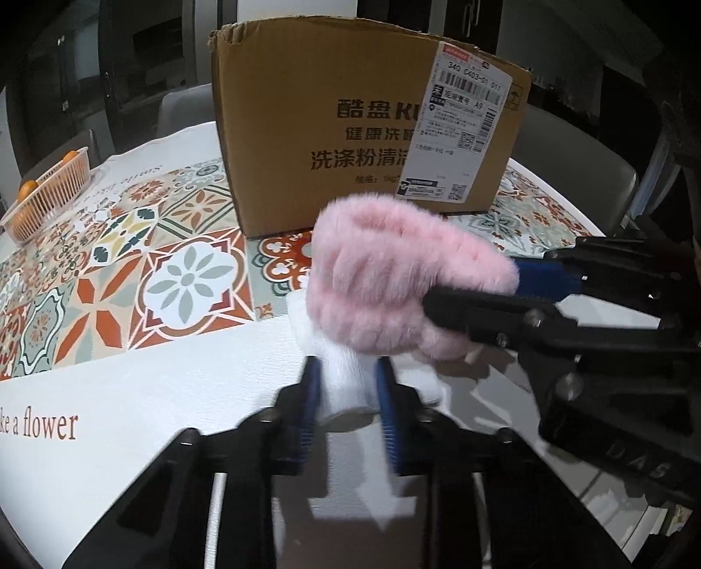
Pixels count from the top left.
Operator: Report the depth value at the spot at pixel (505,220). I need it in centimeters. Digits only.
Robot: 23.3
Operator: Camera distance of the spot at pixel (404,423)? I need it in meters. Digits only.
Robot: 0.076
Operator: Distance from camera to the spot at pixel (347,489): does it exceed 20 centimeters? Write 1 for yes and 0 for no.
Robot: 0
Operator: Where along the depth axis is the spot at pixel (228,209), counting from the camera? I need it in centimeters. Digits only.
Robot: 21.3
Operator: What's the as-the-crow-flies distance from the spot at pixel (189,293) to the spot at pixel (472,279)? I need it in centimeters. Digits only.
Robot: 15.9
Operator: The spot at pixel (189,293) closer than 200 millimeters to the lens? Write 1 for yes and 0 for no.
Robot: 1
